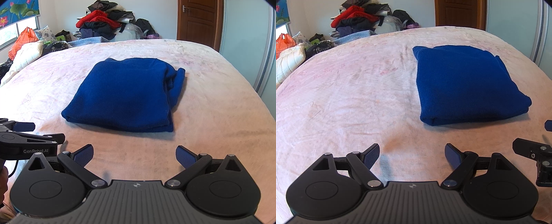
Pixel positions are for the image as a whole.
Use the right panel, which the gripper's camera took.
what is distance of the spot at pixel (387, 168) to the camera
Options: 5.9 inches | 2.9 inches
5.9 inches
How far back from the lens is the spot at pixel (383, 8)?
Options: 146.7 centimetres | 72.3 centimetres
146.7 centimetres
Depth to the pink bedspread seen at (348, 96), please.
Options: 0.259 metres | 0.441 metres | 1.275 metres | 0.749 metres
0.259 metres
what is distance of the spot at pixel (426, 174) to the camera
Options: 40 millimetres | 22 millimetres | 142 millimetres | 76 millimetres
142 millimetres
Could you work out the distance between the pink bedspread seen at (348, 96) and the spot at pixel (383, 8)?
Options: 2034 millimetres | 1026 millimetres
2034 millimetres
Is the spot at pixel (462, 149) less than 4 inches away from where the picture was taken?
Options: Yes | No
No
